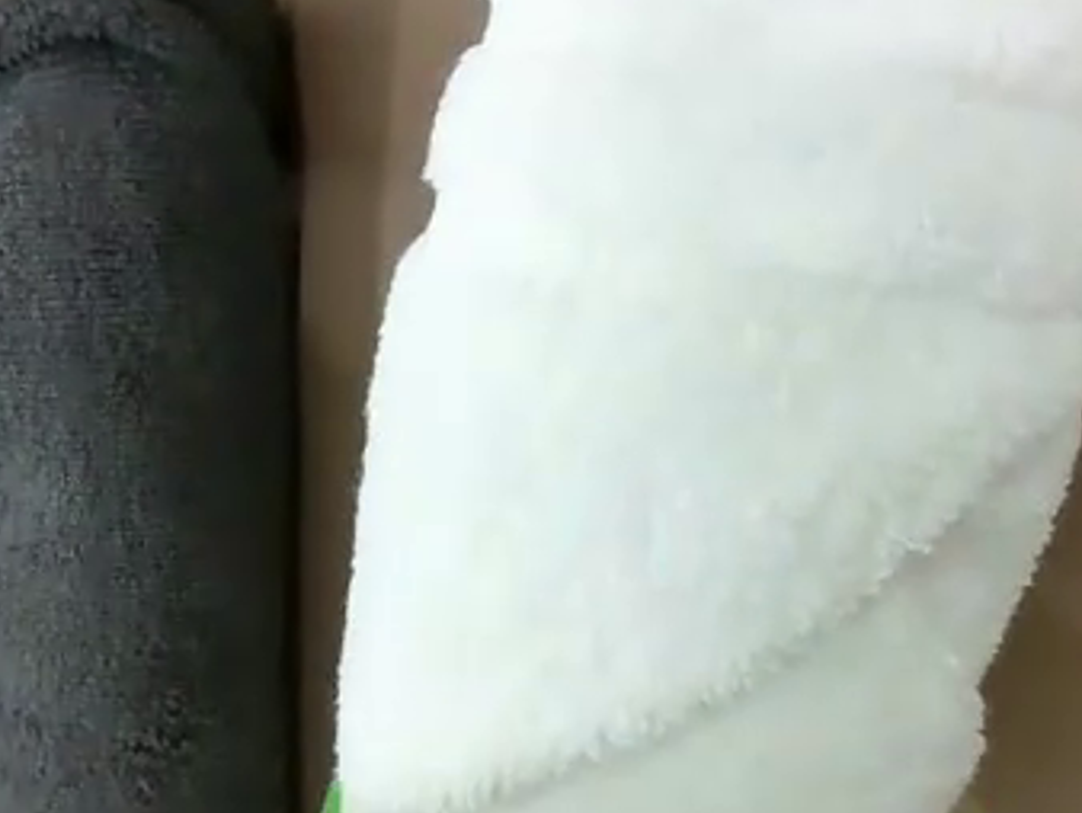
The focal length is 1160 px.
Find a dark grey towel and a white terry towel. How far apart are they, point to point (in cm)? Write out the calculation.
Dark grey towel: pixel (107, 155), depth: about 18.2 cm
White terry towel: pixel (824, 155), depth: about 9.1 cm
Gap across the image: about 11.7 cm
Depth gap = 18.2 - 9.1 = 9.1 cm
Distance = sqrt(gap across the image^2 + depth gap^2) = sqrt(11.7^2 + 9.1^2) = 14.8 cm
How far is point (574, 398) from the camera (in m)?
0.094
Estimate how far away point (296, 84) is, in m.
0.230
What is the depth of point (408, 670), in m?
0.104
